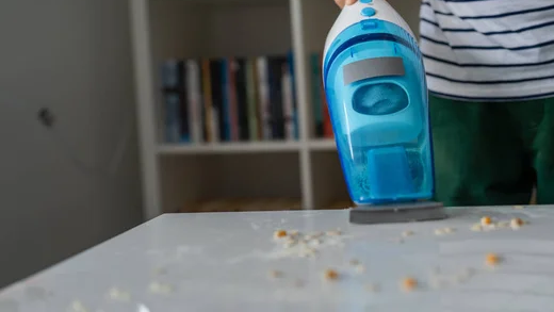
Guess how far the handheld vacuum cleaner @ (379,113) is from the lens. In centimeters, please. approx. 130.6 cm
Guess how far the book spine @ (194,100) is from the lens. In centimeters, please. approx. 254.2 cm
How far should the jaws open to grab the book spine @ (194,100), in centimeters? approx. 2.8 cm
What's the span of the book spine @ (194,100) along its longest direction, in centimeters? approx. 19.4 cm
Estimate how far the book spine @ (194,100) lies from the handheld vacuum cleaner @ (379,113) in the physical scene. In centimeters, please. approx. 129.0 cm
